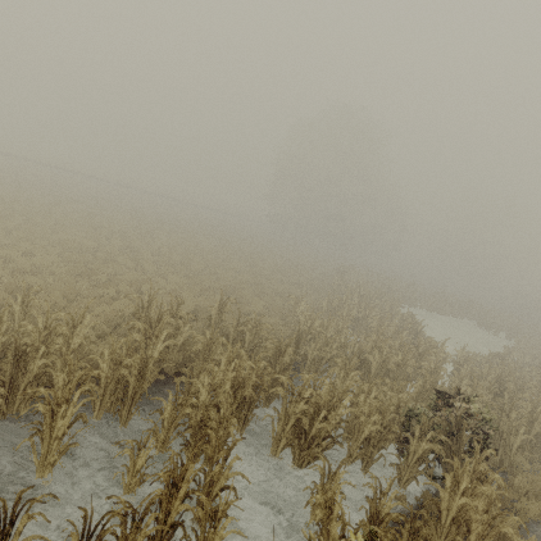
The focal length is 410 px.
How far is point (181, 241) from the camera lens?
2760 cm

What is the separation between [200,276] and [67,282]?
746cm

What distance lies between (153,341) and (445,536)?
642 cm

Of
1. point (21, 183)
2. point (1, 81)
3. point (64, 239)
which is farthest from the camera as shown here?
point (1, 81)

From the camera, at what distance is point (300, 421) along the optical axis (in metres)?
9.03

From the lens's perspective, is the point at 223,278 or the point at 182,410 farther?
the point at 223,278

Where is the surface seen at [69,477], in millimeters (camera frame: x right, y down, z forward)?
(-3206, 3294, 6369)

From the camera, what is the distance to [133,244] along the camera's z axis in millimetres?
22016

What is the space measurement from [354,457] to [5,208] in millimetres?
20717

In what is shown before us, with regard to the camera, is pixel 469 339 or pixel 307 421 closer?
pixel 307 421

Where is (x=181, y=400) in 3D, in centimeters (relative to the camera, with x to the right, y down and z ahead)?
(-162, 234, 729)

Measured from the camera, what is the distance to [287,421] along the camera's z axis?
27.9ft

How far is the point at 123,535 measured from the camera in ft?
16.0

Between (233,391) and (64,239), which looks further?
(64,239)

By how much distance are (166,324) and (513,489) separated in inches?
362

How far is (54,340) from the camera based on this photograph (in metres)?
7.45

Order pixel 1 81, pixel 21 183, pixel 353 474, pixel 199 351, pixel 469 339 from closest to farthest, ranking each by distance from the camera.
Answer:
1. pixel 353 474
2. pixel 199 351
3. pixel 21 183
4. pixel 469 339
5. pixel 1 81

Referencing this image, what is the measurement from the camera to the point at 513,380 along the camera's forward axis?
15.1 meters

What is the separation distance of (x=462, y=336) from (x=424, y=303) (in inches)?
163

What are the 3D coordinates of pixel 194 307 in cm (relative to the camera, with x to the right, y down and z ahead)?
(-273, 129, 1436)
